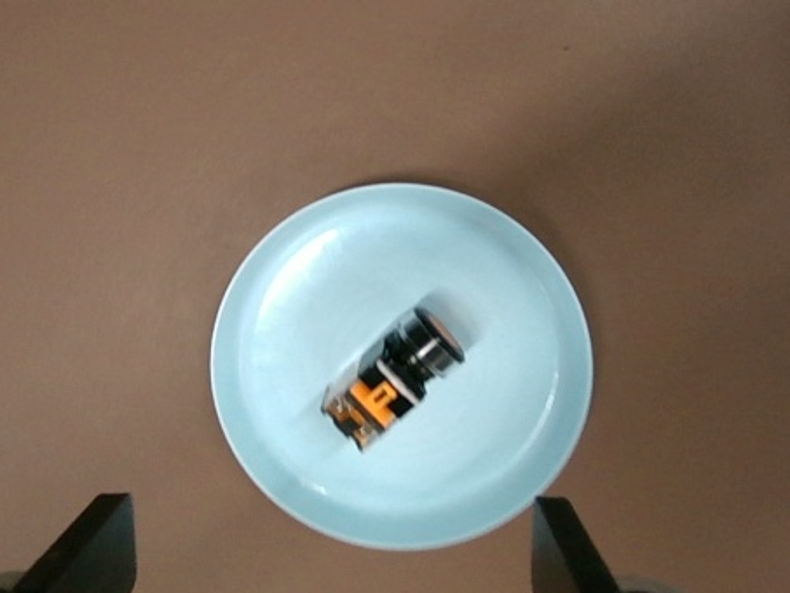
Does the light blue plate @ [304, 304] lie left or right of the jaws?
Left
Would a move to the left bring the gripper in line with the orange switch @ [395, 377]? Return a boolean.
False
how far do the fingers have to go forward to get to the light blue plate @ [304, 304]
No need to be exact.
17 cm
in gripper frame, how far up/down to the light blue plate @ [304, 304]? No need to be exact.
Up by 3 cm
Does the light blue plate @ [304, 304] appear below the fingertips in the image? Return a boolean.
False
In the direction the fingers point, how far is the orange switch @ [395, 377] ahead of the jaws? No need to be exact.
14 cm
